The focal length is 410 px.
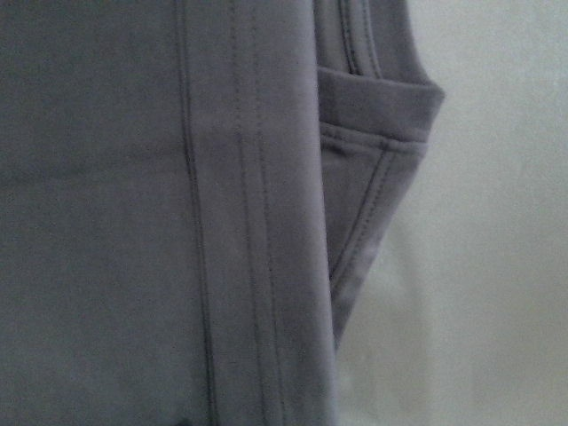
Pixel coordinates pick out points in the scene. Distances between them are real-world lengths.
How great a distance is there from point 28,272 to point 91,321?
0.02 m

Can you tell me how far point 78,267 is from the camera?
0.408 feet

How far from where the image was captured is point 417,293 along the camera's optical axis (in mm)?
147

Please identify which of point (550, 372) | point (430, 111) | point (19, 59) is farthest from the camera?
point (550, 372)

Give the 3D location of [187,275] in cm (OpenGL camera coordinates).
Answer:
(-3.0, -2.0, -12.7)

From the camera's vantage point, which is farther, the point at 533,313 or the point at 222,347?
the point at 533,313

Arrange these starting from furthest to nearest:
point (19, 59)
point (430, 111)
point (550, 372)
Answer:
point (550, 372), point (430, 111), point (19, 59)

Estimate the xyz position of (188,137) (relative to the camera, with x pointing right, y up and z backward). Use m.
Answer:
(-0.029, 0.022, -0.122)

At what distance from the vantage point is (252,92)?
121mm

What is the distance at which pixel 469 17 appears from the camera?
0.14 meters

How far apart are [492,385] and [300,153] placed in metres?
0.12

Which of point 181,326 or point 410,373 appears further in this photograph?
point 410,373

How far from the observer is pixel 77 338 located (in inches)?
4.98

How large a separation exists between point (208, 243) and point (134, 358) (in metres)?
0.04

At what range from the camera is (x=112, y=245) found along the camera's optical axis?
0.408 feet

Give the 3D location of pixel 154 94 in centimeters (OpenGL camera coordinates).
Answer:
(-3.9, 3.5, -12.1)

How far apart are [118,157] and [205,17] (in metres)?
0.05

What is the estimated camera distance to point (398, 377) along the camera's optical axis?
14.8 centimetres

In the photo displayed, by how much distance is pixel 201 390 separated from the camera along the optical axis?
13.1 centimetres

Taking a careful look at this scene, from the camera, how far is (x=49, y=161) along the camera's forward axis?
0.397 ft

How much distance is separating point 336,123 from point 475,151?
53 millimetres

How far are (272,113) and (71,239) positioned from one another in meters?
0.07

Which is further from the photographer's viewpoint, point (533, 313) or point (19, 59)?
point (533, 313)
